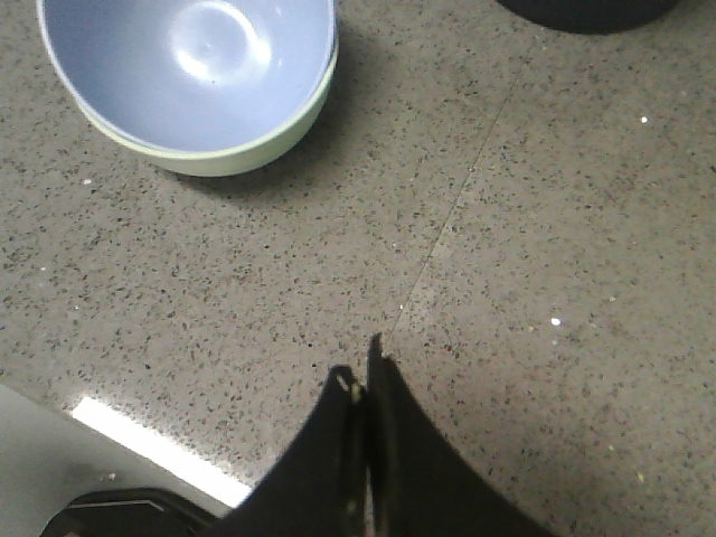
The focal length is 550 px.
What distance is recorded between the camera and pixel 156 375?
0.275 metres

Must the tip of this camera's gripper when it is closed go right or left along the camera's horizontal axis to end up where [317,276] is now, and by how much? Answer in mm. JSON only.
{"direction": "left", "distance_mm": 23}

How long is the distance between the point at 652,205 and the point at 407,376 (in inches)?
6.59

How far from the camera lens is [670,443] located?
0.262 m

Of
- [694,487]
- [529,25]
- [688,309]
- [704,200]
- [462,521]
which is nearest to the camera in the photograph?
[462,521]

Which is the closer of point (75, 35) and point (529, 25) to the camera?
point (75, 35)

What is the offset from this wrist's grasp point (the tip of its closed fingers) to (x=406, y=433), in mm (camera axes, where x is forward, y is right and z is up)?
(-32, 5, 5)

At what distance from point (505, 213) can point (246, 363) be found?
161mm

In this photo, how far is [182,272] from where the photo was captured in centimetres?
29.4

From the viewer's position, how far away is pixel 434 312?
0.937 feet

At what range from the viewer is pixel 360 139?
32.4cm

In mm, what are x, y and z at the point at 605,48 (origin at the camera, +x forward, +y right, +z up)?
(346, 156, 129)

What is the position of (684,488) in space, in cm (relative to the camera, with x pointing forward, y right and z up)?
(25.5, 15.1, -10.7)

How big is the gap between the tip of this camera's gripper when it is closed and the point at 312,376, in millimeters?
162

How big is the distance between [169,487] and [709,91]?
14.65 inches

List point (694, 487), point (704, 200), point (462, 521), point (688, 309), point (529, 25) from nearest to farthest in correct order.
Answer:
1. point (462, 521)
2. point (694, 487)
3. point (688, 309)
4. point (704, 200)
5. point (529, 25)

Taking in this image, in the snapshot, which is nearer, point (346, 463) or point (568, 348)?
point (346, 463)

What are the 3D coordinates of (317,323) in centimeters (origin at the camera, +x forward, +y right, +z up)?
(28.4, -1.9, -3.5)

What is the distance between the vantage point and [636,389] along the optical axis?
27.1cm

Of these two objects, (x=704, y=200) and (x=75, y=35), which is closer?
(x=75, y=35)

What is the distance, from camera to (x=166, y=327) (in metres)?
0.284

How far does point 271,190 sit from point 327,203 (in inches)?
1.29

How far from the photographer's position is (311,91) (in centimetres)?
27.0

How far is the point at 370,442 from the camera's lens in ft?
0.318

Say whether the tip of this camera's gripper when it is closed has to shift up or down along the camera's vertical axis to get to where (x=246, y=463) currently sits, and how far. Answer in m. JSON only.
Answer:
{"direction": "down", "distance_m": 0.066}

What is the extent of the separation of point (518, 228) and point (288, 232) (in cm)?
12.6

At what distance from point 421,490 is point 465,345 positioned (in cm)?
21.5
